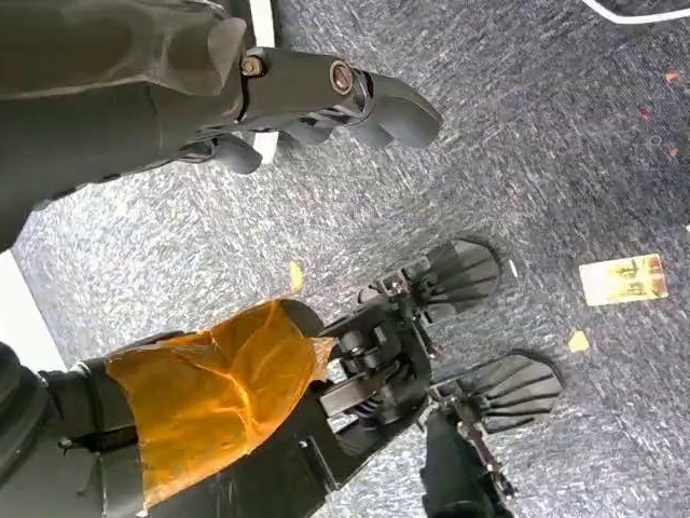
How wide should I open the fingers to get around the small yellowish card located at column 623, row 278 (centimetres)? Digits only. 6.1
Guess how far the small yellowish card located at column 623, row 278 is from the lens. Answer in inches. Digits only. 24.4
